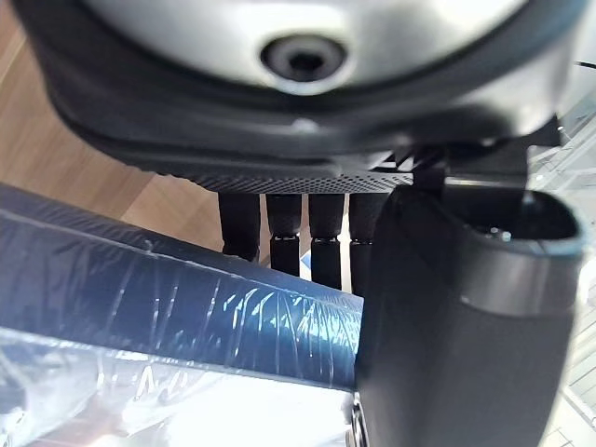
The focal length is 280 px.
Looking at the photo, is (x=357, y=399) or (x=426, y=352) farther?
(x=357, y=399)

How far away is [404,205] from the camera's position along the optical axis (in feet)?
0.192

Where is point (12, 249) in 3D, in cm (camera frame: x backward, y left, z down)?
(-6.0, 6.6, 0.2)

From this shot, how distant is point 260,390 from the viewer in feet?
0.238

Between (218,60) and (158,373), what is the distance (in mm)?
65

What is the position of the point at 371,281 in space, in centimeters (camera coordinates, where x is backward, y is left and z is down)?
(-6.9, -1.5, 1.0)

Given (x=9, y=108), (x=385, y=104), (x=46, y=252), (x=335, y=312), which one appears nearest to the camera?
(x=385, y=104)

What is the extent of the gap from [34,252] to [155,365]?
0.038m

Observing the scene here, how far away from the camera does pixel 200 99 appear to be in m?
0.046

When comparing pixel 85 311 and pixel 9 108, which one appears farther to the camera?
pixel 9 108

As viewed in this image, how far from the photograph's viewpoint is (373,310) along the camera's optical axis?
0.068 m

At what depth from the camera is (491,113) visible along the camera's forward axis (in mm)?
45

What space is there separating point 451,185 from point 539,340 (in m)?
0.029

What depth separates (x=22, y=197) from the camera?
6.9 cm

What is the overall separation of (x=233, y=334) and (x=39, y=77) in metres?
0.456

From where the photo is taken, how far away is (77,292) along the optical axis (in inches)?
2.53

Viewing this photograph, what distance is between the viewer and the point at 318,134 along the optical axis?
4.9 cm

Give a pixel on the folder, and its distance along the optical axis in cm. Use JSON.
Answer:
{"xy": [168, 308], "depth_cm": 7.1}
